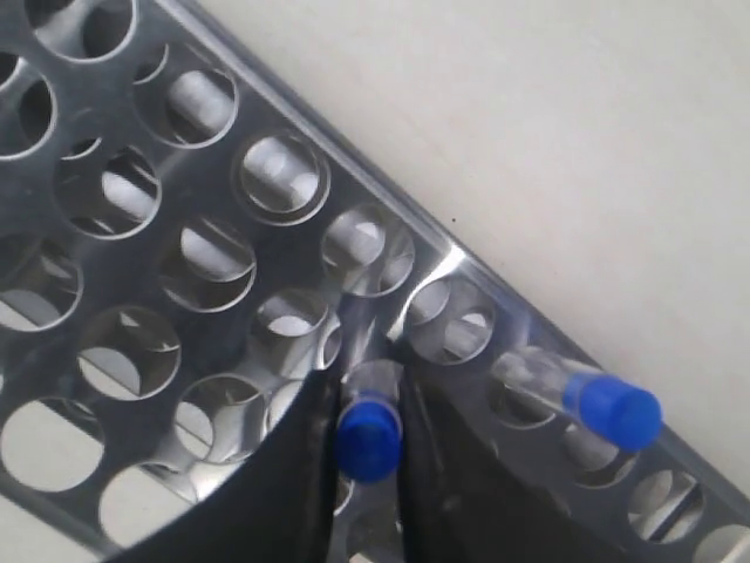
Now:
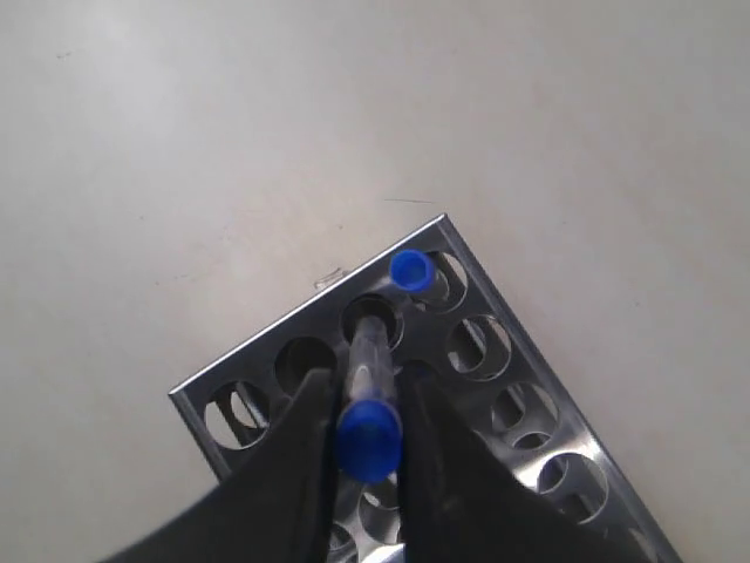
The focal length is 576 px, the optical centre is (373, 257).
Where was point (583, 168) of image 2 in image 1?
out of view
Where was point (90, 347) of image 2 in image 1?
out of view
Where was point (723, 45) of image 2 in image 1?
out of view
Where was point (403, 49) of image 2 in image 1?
out of view
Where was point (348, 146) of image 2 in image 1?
out of view
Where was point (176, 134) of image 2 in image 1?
out of view
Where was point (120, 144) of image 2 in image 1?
out of view
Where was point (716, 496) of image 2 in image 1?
[537, 173]
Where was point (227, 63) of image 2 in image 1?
out of view
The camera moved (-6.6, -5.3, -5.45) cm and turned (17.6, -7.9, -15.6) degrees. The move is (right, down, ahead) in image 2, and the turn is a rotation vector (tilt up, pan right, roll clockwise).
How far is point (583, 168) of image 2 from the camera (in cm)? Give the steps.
Match in image 1: out of view, so can't triangulate
Depth by eye ≈ 29.3 cm
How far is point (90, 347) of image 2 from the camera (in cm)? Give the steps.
Match in image 1: out of view, so can't triangulate
Depth by eye ≈ 27.5 cm
